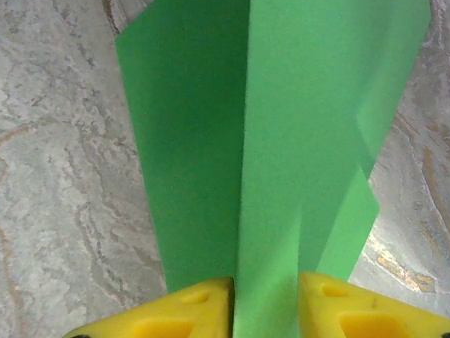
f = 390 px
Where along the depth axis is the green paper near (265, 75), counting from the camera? about 8.5 cm
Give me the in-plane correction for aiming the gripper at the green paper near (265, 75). left: 0.1 cm and up: 4.9 cm
